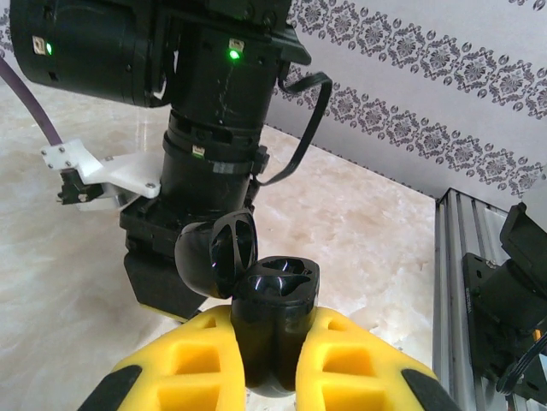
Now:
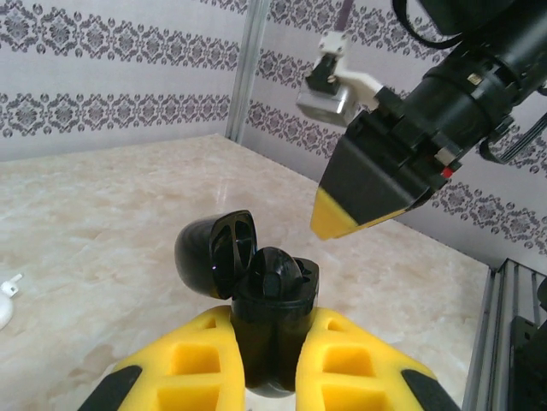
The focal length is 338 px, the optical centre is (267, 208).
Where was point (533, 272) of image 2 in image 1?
[473, 199]
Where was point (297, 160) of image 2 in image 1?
hidden
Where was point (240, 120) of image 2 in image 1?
hidden
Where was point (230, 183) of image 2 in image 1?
[147, 130]
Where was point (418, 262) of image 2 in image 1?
[369, 205]
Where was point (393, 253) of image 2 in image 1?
[344, 199]
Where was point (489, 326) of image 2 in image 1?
[443, 268]
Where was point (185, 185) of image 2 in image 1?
[85, 139]
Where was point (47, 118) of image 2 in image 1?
out of view
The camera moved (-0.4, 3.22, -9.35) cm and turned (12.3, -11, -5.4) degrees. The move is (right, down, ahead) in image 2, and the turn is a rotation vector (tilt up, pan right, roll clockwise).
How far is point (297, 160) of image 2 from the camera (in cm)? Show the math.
Match in image 1: hidden, so can't triangulate
Depth ≈ 89.2 cm
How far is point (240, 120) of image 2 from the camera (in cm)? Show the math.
Match in image 1: hidden, so can't triangulate
Depth ≈ 95.5 cm
